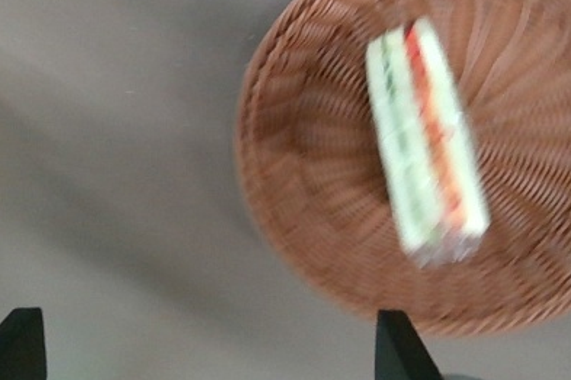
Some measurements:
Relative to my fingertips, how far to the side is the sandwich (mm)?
116 mm right or so.

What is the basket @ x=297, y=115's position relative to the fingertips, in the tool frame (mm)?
I'd say 44 mm right, 24 mm up and 273 mm forward.

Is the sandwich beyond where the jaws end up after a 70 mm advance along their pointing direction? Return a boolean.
True

